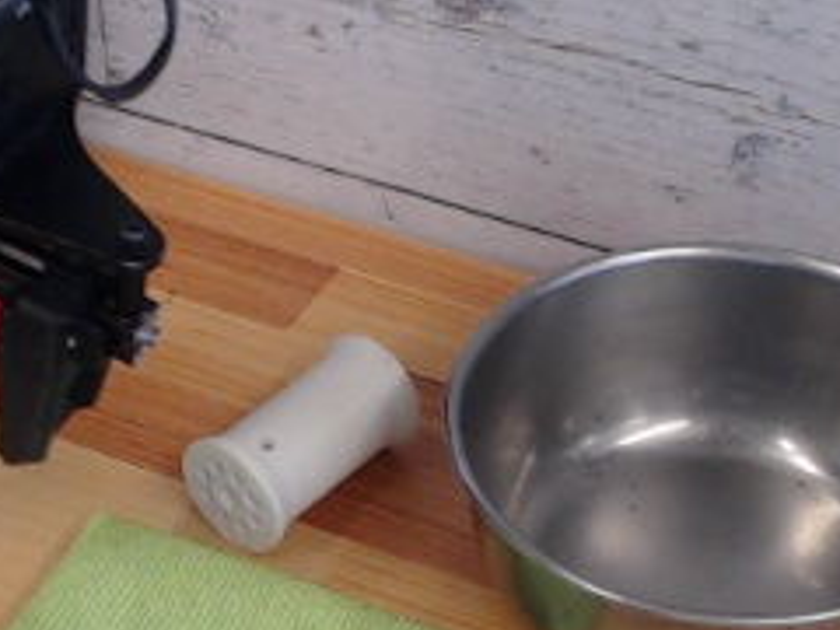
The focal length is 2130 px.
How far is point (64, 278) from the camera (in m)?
0.412
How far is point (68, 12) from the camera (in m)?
0.408
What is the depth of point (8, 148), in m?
0.411
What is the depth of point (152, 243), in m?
0.404
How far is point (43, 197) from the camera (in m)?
0.407
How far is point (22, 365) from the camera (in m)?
0.423
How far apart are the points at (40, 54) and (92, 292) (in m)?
0.046
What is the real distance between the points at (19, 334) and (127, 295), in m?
0.023
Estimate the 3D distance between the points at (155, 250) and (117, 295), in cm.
1.6
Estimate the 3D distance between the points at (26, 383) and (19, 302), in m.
0.019
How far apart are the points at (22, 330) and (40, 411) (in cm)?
2.2
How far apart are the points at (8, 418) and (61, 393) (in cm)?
1.8
